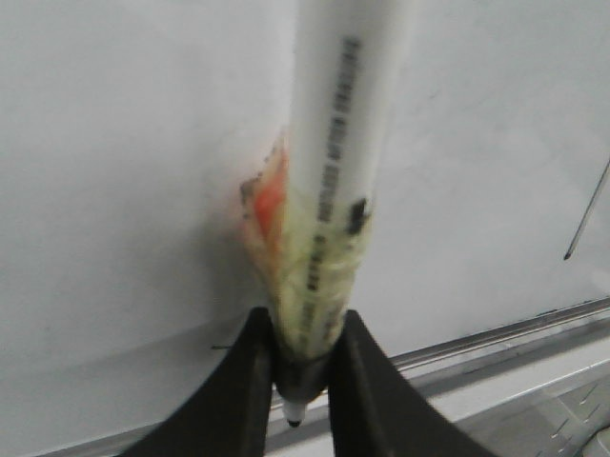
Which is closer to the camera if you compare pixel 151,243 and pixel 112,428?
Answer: Pixel 151,243
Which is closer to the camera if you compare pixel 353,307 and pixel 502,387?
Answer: Pixel 353,307
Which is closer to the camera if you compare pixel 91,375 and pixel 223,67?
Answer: Pixel 223,67
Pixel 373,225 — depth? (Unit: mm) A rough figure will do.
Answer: 114 mm
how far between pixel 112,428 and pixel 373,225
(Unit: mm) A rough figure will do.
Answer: 84 mm
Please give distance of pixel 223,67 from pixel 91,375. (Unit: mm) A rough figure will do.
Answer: 77 mm
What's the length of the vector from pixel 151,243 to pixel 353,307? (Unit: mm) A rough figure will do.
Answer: 62 mm
